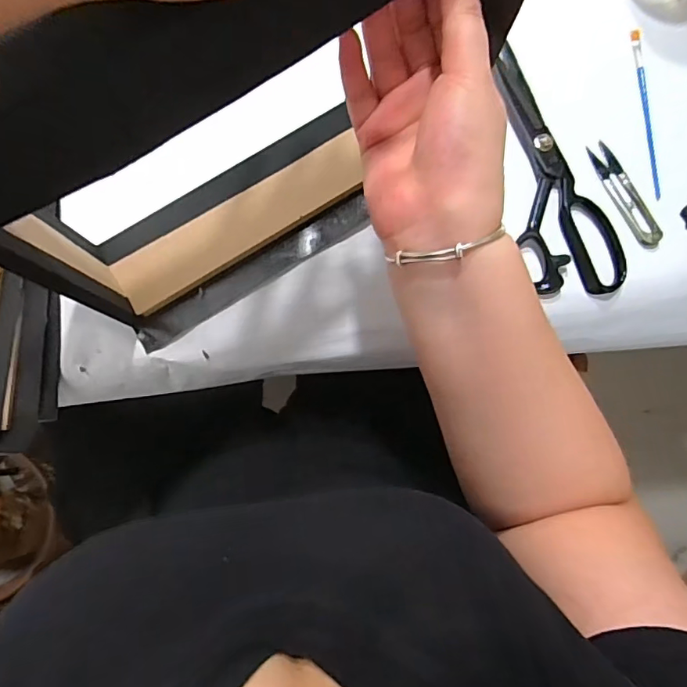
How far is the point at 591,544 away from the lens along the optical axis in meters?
0.297

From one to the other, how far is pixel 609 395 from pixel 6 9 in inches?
47.92

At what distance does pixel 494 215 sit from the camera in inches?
10.75

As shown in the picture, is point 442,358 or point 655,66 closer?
point 442,358

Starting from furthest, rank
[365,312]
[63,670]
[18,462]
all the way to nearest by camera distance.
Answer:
[18,462] → [365,312] → [63,670]

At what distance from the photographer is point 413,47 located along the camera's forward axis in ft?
0.956

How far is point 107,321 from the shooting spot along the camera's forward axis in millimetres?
433

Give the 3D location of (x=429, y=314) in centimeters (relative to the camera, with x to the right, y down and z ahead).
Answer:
(4.9, -1.6, 29.3)

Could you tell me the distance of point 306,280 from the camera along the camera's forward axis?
44.2 cm

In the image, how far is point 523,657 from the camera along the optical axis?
0.660ft

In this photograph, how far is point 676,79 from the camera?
463 mm

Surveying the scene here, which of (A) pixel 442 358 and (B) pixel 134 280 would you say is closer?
(A) pixel 442 358

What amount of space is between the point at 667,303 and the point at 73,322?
515 millimetres

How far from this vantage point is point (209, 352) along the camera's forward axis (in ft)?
1.443

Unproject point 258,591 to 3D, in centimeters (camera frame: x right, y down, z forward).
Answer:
(-4.0, 11.6, 24.0)

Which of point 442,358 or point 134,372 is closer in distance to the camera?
point 442,358

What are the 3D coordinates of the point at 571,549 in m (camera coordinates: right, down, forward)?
(0.132, 0.119, 0.298)

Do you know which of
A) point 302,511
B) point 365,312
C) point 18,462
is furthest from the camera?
point 18,462

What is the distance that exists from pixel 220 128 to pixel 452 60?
27.7 cm

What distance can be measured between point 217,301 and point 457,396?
0.753ft

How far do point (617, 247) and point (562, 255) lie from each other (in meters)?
0.048

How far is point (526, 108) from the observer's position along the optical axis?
45.1 cm

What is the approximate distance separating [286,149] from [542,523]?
356mm
